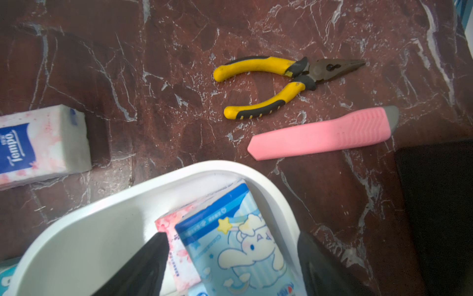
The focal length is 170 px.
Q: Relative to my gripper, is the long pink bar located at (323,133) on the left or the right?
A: That's right.
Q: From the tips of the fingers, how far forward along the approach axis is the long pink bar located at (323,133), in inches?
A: 3.5 in more.
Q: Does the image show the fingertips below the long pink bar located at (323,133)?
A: Yes.
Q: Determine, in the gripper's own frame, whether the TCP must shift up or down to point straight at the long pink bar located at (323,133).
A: Go up.
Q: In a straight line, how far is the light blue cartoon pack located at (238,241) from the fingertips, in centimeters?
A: It's 0.9 cm.
